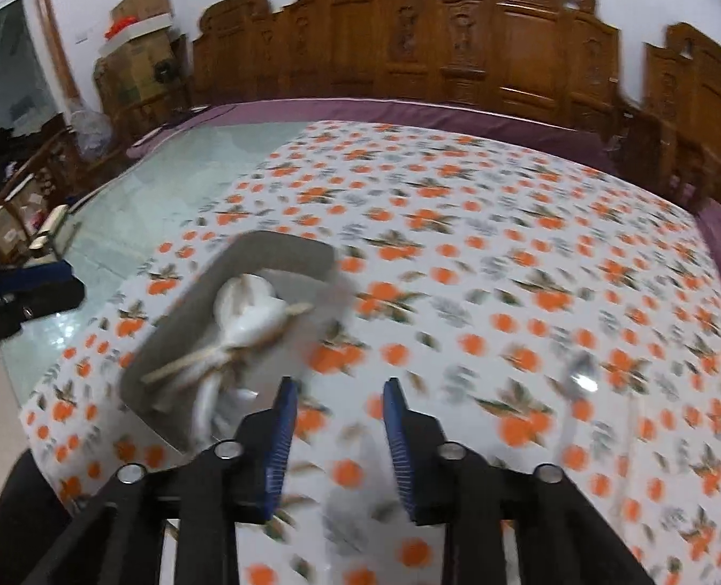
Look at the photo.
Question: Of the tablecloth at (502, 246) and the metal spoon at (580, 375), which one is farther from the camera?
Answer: The tablecloth

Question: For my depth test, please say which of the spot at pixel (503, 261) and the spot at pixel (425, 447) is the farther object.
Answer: The spot at pixel (503, 261)

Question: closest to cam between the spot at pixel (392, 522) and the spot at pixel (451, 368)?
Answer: The spot at pixel (392, 522)

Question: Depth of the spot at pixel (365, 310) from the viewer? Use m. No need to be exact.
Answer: 0.31 meters

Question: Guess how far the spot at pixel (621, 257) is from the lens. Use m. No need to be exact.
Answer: 0.33 meters

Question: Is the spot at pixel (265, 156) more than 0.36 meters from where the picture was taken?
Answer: Yes

